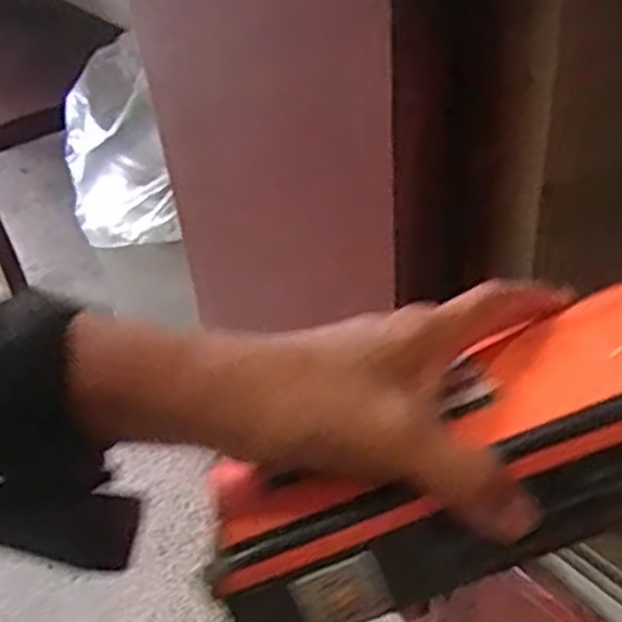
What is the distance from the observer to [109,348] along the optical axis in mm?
259

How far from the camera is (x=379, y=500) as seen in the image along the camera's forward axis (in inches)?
10.45

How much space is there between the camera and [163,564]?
791mm

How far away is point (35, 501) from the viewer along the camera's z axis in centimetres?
27.6

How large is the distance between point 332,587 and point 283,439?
5.6 centimetres

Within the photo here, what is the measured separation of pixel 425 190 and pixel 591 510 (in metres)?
0.187

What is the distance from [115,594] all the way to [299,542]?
572mm

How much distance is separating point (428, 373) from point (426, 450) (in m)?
0.037

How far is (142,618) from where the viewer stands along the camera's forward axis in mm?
741

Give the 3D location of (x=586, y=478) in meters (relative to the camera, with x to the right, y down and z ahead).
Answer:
(0.090, 0.055, 0.263)

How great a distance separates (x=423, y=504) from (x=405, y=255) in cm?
17.8

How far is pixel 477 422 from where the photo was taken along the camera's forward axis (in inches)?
10.97

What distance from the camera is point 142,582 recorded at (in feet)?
2.549

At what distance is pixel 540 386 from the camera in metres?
0.284

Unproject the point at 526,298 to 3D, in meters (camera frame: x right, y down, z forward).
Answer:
(0.082, -0.004, 0.318)

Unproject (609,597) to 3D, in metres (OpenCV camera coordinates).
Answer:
(0.173, 0.165, 0.457)

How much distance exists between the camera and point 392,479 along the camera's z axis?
26.0 centimetres
